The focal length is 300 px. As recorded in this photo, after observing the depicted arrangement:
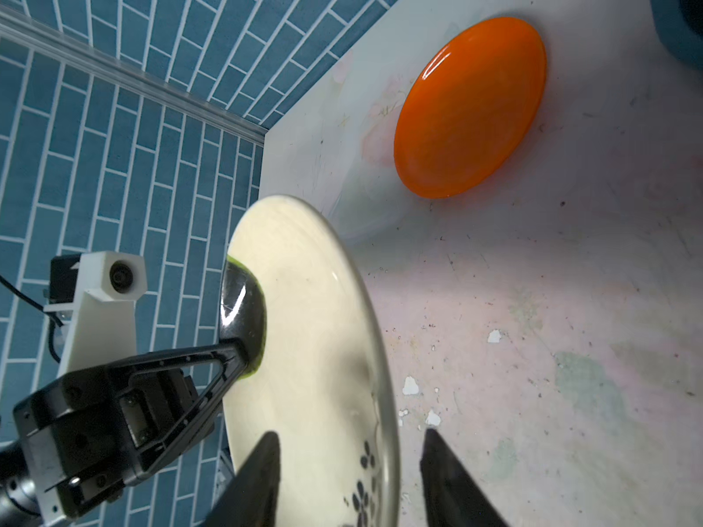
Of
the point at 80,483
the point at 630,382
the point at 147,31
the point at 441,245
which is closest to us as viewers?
the point at 80,483

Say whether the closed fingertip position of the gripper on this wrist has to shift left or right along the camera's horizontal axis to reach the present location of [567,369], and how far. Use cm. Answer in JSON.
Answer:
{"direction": "right", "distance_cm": 15.1}

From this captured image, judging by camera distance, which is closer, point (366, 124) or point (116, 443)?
point (116, 443)

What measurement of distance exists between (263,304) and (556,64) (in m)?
0.279

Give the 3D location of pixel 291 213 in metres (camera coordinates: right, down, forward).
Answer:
(-0.023, -0.018, 0.115)

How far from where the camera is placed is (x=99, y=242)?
56.3 cm

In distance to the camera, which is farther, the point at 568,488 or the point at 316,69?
the point at 316,69

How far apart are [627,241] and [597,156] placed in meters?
0.059

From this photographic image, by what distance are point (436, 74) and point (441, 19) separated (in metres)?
0.078

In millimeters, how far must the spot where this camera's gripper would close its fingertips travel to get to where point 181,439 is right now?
112

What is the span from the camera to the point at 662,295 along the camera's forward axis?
0.577 feet

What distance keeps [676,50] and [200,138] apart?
77.1 centimetres

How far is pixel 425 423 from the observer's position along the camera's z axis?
0.281 metres

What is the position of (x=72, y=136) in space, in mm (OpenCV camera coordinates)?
(-521, -220, 552)

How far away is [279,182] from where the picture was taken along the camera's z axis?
629mm

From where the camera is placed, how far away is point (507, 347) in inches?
9.29

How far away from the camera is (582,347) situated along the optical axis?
0.200 m

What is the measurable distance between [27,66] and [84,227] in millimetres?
267

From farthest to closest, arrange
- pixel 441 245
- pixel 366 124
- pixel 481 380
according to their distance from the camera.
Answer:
pixel 366 124
pixel 441 245
pixel 481 380

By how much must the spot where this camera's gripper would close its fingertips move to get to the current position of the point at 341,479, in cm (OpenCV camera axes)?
(-0.1, 2.4, 1.9)

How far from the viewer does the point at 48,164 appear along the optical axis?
528 mm

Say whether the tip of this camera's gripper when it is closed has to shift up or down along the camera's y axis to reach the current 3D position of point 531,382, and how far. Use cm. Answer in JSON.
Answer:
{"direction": "down", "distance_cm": 2.9}

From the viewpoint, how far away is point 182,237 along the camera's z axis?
65.6 cm

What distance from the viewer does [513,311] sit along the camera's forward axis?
9.32 inches

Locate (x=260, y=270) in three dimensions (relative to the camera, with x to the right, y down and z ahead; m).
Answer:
(-0.046, 0.004, 0.151)

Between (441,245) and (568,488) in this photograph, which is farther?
(441,245)

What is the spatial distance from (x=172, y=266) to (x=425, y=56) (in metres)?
0.602
